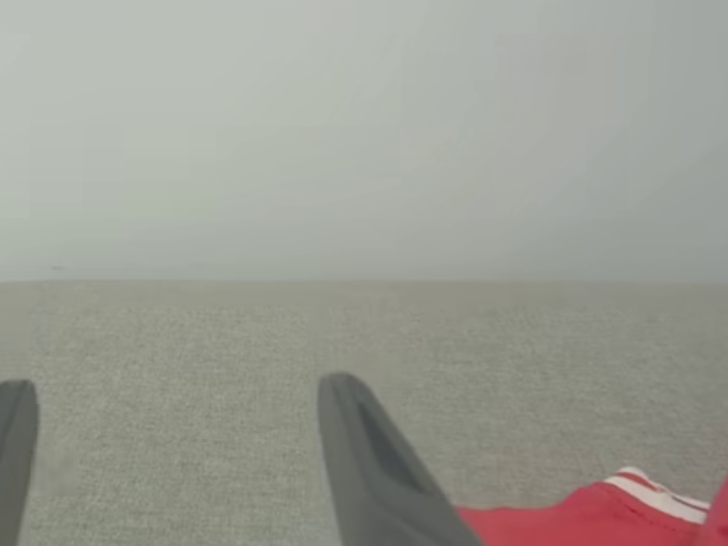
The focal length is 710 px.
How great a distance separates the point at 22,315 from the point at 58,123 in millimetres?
230

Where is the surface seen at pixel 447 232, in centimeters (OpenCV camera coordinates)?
(6.6, -3.2, 62.2)

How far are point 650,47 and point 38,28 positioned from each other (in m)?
0.45

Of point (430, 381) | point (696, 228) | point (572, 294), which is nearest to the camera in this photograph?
point (430, 381)

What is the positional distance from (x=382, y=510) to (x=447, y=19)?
523 mm

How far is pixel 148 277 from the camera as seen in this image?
0.63 meters

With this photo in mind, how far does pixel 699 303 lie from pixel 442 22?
0.26 metres

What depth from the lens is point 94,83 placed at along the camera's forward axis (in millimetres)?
559

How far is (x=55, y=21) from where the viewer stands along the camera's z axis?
1.764 feet

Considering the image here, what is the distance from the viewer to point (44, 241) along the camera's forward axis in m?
0.61

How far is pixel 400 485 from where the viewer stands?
83mm

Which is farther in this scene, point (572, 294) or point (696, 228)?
point (696, 228)

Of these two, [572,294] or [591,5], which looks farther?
[591,5]

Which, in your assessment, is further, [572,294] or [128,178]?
[128,178]

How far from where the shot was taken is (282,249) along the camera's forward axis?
0.62 metres

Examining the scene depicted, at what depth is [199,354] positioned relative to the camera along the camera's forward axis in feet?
1.19

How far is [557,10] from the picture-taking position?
21.92 inches

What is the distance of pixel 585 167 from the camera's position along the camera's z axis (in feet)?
1.98

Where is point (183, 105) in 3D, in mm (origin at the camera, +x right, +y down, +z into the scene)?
(-145, -136, 570)

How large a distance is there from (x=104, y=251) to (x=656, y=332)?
1.451ft

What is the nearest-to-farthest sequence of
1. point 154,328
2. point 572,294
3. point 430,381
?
1. point 430,381
2. point 154,328
3. point 572,294

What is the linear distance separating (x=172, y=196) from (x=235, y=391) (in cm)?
31.4

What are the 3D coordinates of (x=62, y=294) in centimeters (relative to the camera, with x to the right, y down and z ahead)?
(-19.3, 1.2, 43.4)
